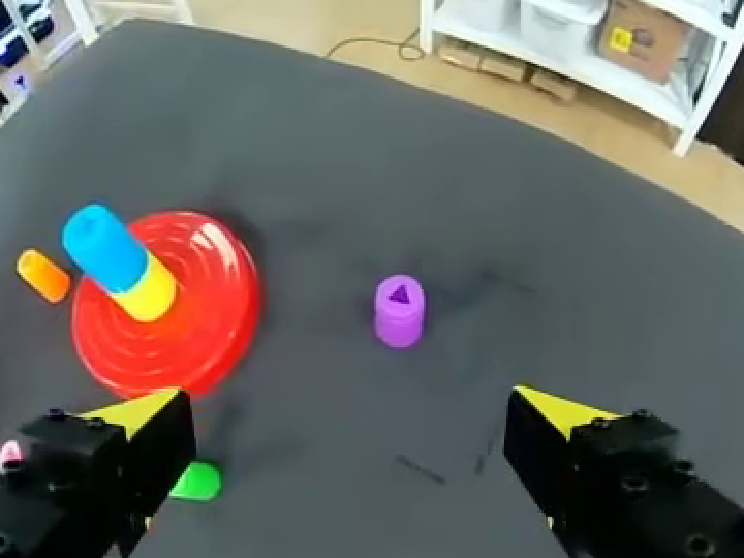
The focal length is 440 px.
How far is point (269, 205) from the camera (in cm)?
39.3
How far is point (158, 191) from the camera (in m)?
0.414
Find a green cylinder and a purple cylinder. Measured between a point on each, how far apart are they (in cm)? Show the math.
Green cylinder: at (195, 482), depth ~ 23.8 cm
Purple cylinder: at (401, 311), depth ~ 27.5 cm
Gap across the image ~ 17.5 cm
Depth gap = 27.5 - 23.8 = 3.7 cm
Total distance = sqrt(gap across the image**2 + depth gap**2) = sqrt(17.5**2 + 3.7**2) = 17.9 cm
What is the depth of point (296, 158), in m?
0.421
